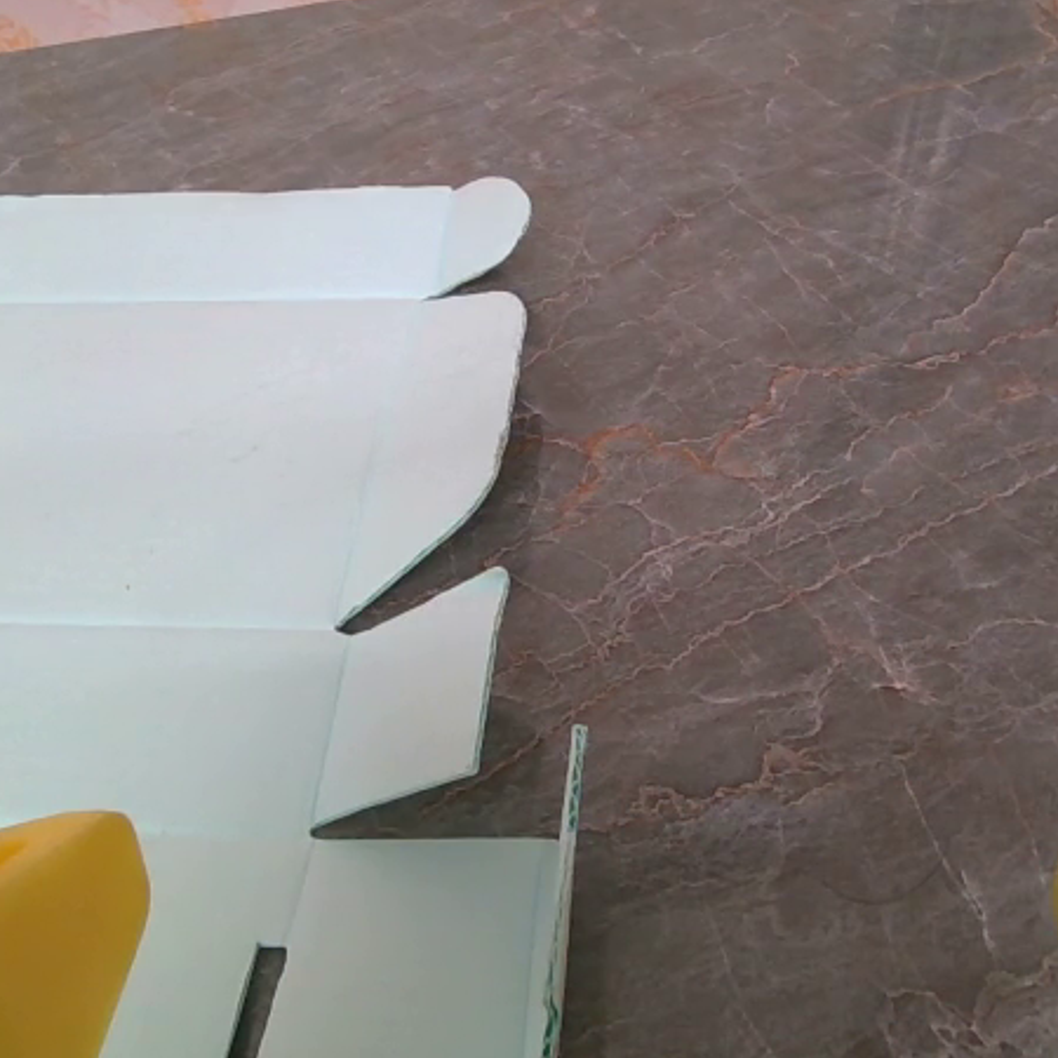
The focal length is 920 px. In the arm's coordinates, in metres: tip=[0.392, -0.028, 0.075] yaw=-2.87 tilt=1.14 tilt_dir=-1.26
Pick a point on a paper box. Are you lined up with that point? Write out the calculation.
Paper box: at (139, 544)
Going straight down, the gripper lands at: (628, 989)
Error right in the picture ~ -0.104 m
Error up in the picture ~ 0.087 m
Picture right, in the arm's axes = (cos(yaw), sin(yaw)) = (cos(-2.87), sin(-2.87)) = (-0.963, -0.268)
Picture up, in the arm's axes = (-sin(yaw), cos(yaw)) = (0.268, -0.963)
Move = error right * picture right + error up * picture up = -0.104 * (-0.963, -0.268) + 0.087 * (0.268, -0.963) = (0.123, -0.056) m
New position = tip + move = (0.392, -0.028) + (0.123, -0.056) = (0.515, -0.084) m
Distance to move = sqrt(0.123**2 + (-0.056)**2) = 0.135 m
Lined up (within 0.02 m)? 0.135 >= 0.02, so no
